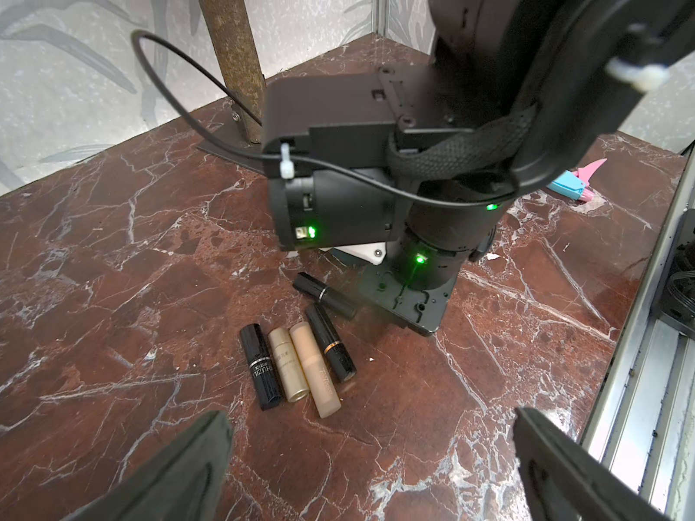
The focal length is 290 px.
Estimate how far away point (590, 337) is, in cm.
31.0
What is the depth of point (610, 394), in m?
0.279
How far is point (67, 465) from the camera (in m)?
0.240
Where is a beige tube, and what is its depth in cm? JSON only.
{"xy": [315, 367], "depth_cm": 26.9}
